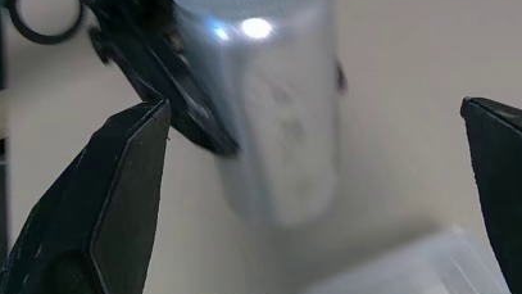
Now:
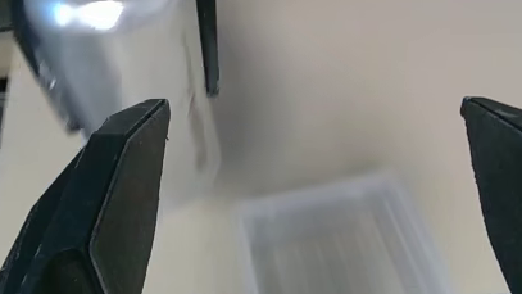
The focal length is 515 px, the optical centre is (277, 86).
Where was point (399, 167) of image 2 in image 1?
[452, 217]
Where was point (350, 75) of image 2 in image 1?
[377, 120]
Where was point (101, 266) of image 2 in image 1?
on the gripper
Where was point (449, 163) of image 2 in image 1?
hidden
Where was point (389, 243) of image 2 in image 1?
out of view
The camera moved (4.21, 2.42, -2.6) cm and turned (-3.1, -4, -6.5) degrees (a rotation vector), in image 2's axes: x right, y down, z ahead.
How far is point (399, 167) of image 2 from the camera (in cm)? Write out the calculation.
Match in image 1: (452, 217)
Lens distortion: small
Without the rotation = (452, 217) rotated by (3.1, 4, 6.5) degrees = (476, 212)
Shift in x = 476 − 399 = 77 px
Pixels from centre = 476 − 277 = 199 px
Depth = (focal length × move right − pixels from centre × move ahead) ÷ shift = (515 × 4.21 − 199 × (-2.6)) ÷ 77 = (2168.15 − (-517.4)) ÷ 77 = 2685.55 ÷ 77 = 34.9 cm
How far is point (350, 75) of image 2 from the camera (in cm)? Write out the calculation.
Match in image 1: (377, 120)
Lens distortion: small
Without the rotation = (377, 120) rotated by (3.1, 4, 6.5) degrees = (411, 106)
Shift in x = 411 − 350 = 61 px
Pixels from centre = 411 − 277 = 134 px
Depth = (focal length × move right − pixels from centre × move ahead) ÷ shift = (515 × 4.21 − 134 × (-2.6)) ÷ 61 = (2168.15 − (-348.4)) ÷ 61 = 2516.55 ÷ 61 = 41.3 cm
